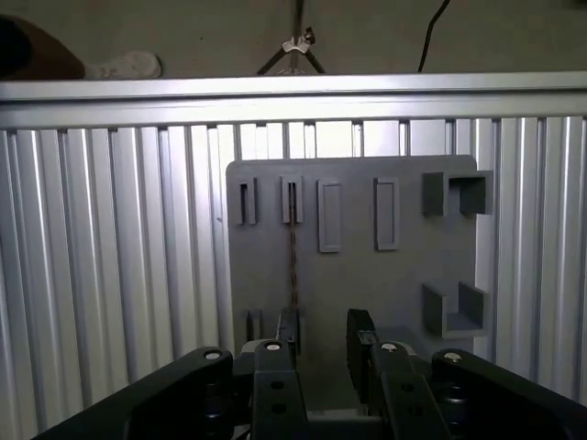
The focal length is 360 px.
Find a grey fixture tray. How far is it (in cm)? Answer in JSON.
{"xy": [386, 224], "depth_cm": 29.1}
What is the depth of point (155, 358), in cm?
30.7
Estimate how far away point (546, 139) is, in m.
0.305
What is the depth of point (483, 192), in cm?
26.5
